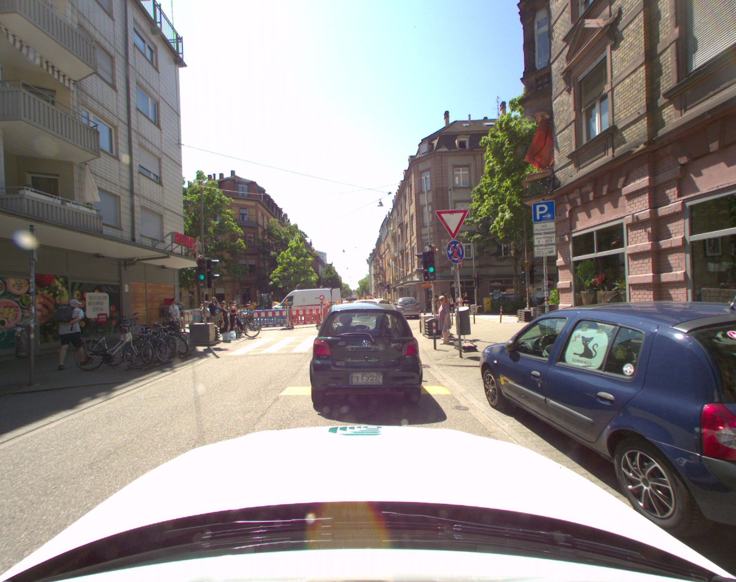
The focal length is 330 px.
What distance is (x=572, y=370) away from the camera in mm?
2990

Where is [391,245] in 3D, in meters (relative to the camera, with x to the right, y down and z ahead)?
(3.87, -7.93, 59.70)

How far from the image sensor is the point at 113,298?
12689mm

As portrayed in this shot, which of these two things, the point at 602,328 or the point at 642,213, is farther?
the point at 642,213

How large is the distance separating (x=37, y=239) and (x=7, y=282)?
140 centimetres

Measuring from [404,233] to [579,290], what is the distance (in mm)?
33832

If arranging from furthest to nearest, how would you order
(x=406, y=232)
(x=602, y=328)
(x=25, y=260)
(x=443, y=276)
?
1. (x=406, y=232)
2. (x=443, y=276)
3. (x=25, y=260)
4. (x=602, y=328)

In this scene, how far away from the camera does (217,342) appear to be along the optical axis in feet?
41.5

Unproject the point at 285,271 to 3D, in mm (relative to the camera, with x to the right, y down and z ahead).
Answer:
(-10936, -2505, 42628)

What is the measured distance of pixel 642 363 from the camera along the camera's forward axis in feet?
8.06

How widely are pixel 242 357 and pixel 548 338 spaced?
8.24 metres

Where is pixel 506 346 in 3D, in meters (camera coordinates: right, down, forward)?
(1.82, 0.73, 4.48)

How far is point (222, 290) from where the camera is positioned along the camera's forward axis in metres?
44.9

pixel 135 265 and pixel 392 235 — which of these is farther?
pixel 392 235

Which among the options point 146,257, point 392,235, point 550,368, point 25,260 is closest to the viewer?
point 550,368

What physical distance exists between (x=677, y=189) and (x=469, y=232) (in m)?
20.9

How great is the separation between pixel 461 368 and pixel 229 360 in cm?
608

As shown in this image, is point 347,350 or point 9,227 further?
point 9,227

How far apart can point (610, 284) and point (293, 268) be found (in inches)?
1379

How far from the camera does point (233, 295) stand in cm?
4383

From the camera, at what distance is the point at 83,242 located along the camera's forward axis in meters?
10.0

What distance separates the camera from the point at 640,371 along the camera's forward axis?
2.43 meters

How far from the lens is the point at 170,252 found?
1623cm
